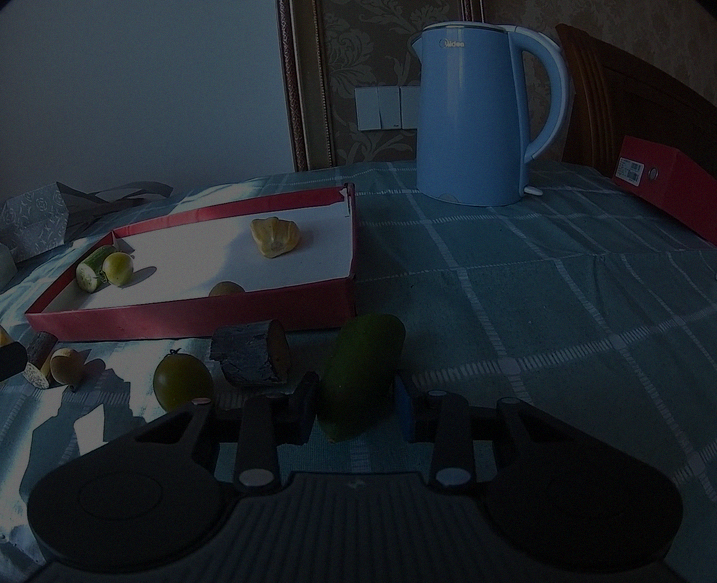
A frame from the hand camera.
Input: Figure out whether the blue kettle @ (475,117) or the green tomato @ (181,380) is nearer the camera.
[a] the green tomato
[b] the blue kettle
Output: [a]
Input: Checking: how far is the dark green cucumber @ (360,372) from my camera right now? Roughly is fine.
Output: 5 inches
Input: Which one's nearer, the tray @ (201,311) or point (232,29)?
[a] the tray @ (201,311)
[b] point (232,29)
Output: [a]
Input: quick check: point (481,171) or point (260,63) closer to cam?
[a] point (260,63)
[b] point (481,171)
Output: [b]
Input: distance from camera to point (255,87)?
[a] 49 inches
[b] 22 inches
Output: [b]
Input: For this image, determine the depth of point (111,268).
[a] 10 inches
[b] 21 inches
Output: [a]
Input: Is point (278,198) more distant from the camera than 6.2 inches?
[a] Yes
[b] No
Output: [a]
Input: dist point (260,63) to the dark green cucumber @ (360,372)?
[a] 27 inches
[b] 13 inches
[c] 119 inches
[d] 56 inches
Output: [a]
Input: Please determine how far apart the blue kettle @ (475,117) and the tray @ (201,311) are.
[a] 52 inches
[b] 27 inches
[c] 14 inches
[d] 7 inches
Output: [c]
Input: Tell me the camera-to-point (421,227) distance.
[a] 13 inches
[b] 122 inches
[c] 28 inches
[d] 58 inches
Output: [a]
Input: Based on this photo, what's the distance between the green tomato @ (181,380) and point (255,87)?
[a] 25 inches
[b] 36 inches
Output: [a]
